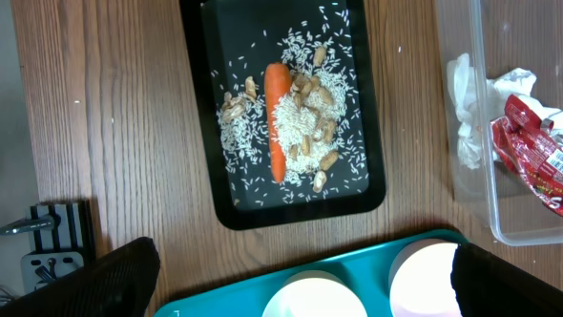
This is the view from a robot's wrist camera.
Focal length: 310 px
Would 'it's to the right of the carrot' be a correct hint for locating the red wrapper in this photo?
yes
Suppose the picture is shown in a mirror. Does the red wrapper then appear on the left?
yes
